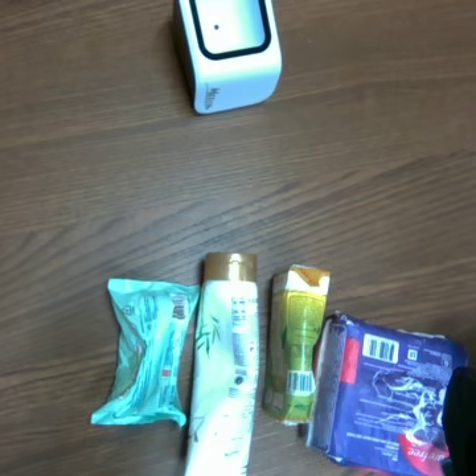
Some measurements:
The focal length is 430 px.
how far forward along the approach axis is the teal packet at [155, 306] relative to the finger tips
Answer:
Approx. 24.8 cm.
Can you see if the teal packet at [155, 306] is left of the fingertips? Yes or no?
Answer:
Yes.
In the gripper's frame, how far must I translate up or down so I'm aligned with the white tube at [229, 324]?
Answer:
Down 15.9 cm.
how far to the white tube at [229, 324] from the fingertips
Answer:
Approx. 28.2 cm.
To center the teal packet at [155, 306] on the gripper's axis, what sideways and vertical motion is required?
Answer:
Left 5.1 cm and down 15.0 cm.
